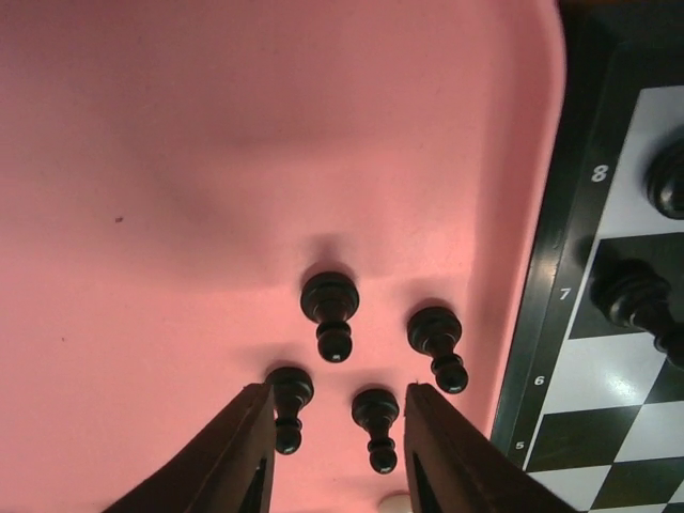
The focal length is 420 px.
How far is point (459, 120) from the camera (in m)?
0.092
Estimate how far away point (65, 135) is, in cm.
8.8
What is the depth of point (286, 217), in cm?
10.2
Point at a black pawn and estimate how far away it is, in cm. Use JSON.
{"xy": [374, 406], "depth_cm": 13.3}
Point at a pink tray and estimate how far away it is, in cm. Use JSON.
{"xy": [264, 141], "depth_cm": 9.2}
